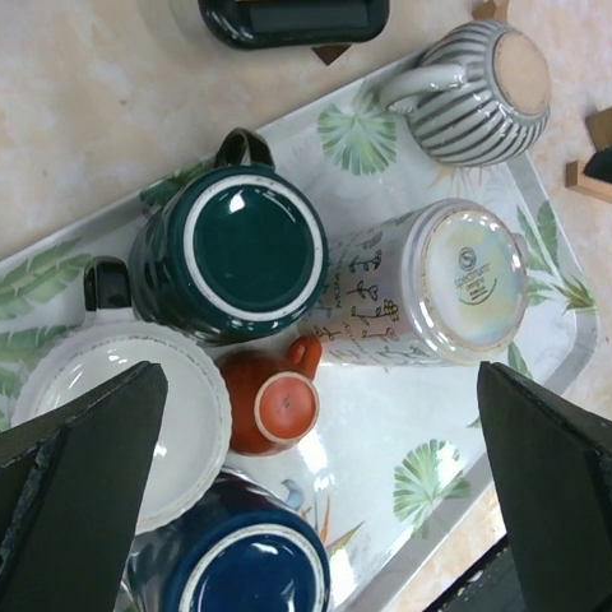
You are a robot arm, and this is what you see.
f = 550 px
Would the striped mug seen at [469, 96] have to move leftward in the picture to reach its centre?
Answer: yes
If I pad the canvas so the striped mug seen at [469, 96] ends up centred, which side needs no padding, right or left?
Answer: left
